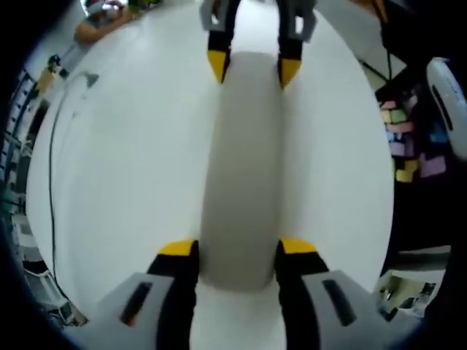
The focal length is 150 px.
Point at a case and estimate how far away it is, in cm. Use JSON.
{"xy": [241, 175], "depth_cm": 10.5}
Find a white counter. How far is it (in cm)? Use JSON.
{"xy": [123, 182], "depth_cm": 13.2}
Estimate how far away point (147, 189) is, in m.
0.131
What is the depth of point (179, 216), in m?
0.126
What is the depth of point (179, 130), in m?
0.144
